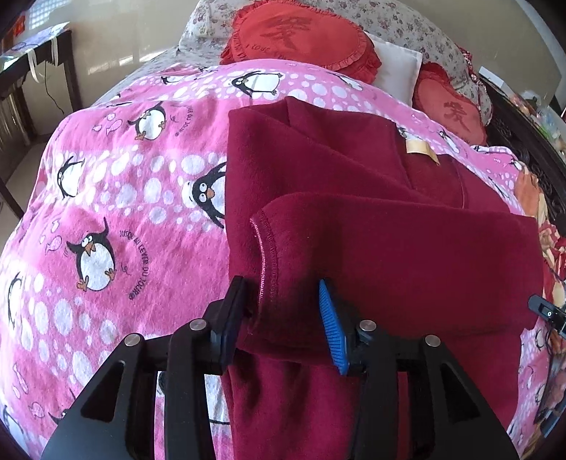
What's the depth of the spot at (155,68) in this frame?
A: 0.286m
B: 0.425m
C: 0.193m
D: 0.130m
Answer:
B: 0.425m
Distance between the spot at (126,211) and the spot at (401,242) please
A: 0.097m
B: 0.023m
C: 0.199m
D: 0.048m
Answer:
C: 0.199m
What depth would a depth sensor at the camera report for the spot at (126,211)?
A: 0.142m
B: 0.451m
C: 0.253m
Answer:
A: 0.142m
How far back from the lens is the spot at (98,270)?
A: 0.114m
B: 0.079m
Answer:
A: 0.114m
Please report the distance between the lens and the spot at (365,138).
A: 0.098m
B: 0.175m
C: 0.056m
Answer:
B: 0.175m
